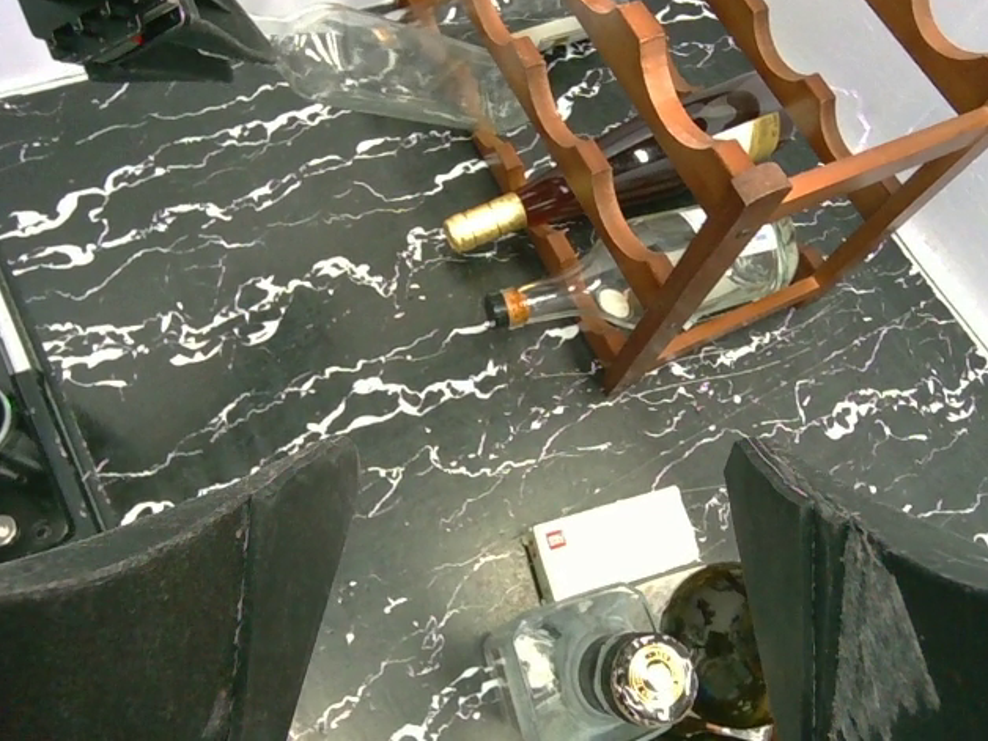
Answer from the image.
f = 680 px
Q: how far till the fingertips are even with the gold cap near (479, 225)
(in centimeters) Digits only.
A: 35.5
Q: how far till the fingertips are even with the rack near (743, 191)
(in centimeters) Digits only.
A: 18.2
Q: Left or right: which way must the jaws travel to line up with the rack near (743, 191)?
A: right
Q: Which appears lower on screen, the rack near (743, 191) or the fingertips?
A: the fingertips
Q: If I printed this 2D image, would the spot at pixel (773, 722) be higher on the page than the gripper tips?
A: no
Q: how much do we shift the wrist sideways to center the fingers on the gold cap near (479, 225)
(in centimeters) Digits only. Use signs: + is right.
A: -6.8
